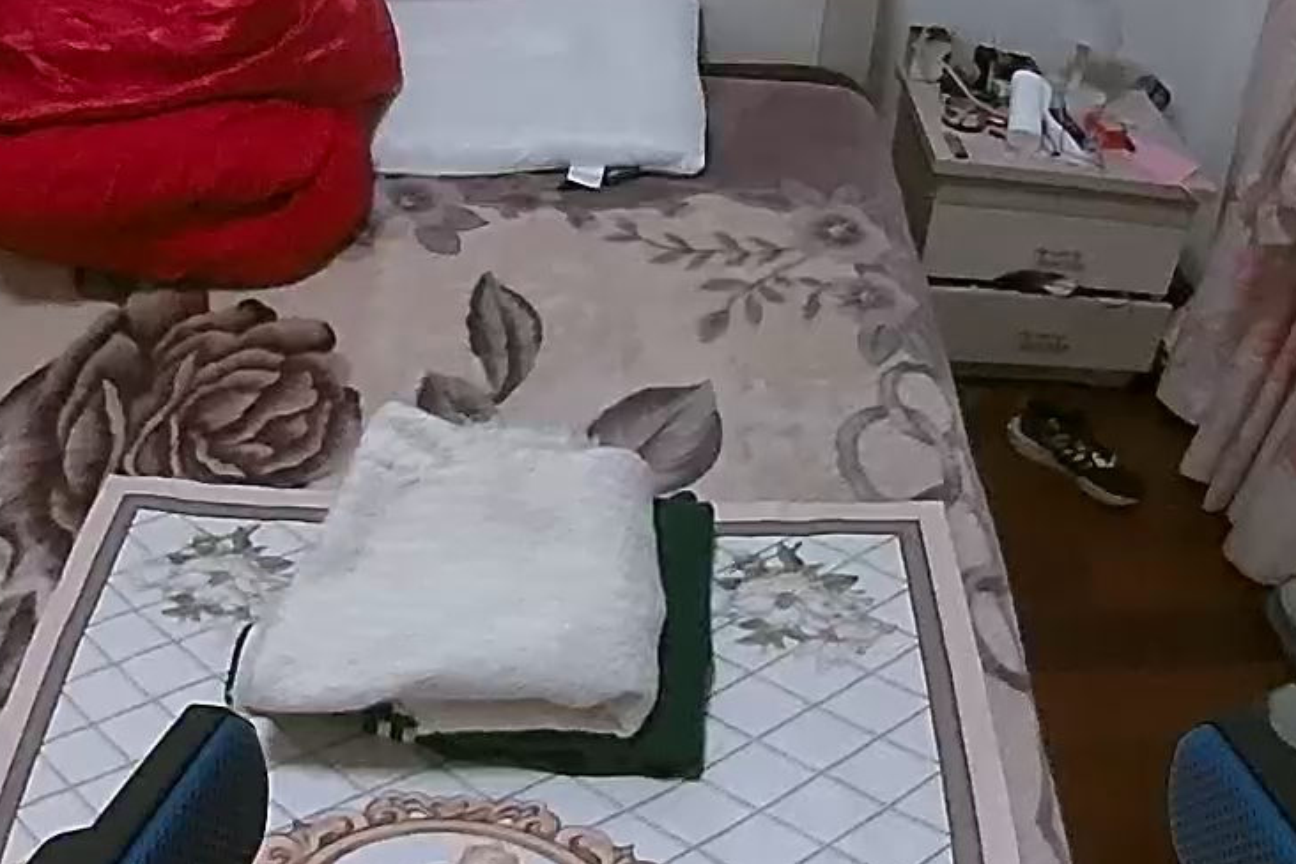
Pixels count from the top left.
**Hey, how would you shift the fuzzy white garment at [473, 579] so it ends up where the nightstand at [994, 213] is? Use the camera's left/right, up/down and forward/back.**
59 centimetres to the right, 41 centimetres up, 86 centimetres forward

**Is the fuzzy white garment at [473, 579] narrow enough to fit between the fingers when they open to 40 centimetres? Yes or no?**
Yes

